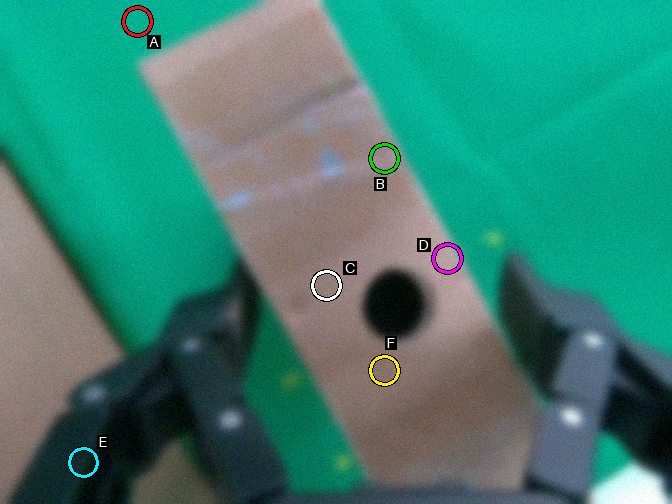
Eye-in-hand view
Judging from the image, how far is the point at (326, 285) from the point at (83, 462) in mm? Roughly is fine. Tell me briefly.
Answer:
Close to 72 mm.
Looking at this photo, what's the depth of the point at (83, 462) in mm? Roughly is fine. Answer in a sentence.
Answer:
Its depth is about 84 mm.
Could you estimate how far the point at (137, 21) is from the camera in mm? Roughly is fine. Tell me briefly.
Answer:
341 mm, roughly.
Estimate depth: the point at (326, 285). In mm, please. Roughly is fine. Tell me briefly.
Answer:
Approximately 138 mm.
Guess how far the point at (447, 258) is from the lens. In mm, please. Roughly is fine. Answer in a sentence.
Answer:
It's roughly 139 mm from the lens.
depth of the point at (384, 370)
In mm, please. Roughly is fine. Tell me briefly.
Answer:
Roughly 138 mm from the viewpoint.
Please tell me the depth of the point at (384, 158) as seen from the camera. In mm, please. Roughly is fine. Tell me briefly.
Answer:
Maybe 138 mm.
